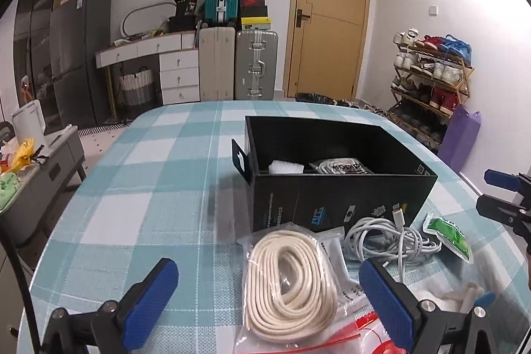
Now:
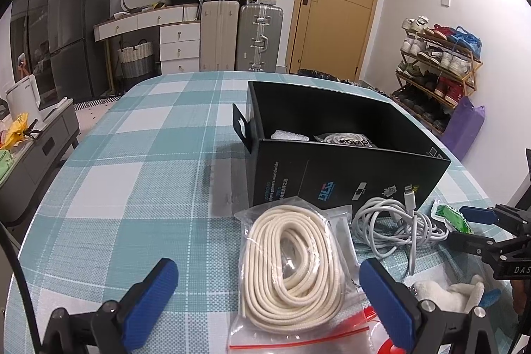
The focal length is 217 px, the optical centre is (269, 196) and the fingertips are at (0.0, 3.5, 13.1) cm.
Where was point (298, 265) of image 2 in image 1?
[294, 282]
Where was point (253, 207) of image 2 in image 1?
[253, 233]
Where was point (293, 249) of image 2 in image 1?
[289, 268]
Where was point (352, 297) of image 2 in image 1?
[344, 309]
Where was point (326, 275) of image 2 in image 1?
[319, 290]
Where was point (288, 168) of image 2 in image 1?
[282, 198]
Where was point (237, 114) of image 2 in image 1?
[236, 148]
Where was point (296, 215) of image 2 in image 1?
[291, 238]
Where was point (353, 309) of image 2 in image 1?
[345, 319]
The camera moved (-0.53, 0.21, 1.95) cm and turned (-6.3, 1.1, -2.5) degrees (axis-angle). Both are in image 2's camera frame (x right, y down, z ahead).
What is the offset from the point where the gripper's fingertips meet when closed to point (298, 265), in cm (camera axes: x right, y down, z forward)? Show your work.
Match in image 1: (294, 282)
Lens distortion: small
With the camera's turn undone = (294, 282) rotated by (6.3, -1.1, 2.5) degrees = (286, 256)
Shift in x = 286 − 298 = -12 px
Pixels from centre = 286 − 269 = 17 px
Depth = (focal length × move right − pixels from centre × move ahead) / shift = (217 × (-0.53) − 17 × 1.95) / (-12) = (-115.01 − 33.15) / (-12) = -148.16 / (-12) = 12.3 cm
Right of the camera = (x − centre x) × depth / focal length = (298 − 269) × 12.3 / 217 = 1.6 cm
Down from the camera = (y − centre y) × depth / focal length = (265 − 196) × 12.3 / 217 = 3.9 cm
From the fingertips = (right, down, depth) − fingertips = (1.6, 3.9, 12.3) − (0.0, 3.5, 13.1) = (1.6, 0.4, -0.8) cm
Between the fingers? yes
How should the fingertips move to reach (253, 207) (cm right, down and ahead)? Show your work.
Match in image 1: (253, 233)
Lens distortion: small
With the camera's turn undone = (253, 233) rotated by (6.3, -1.1, 2.5) degrees = (248, 208)
Shift in x = 248 − 253 = -5 px, too small to triangulate
Depth ≈ 14.1 cm
Right of the camera = (x − centre x) × depth / focal length = (253 − 269) × 14.1 / 217 = -1.0 cm
Down from the camera = (y − centre y) × depth / focal length = (207 − 196) × 14.1 / 217 = 0.7 cm
From the fingertips = (right, down, depth) − fingertips = (-1.0, 0.7, 14.1) − (0.0, 3.5, 13.1) = (-1.0, -2.8, 1.0) cm
Between the fingers? no
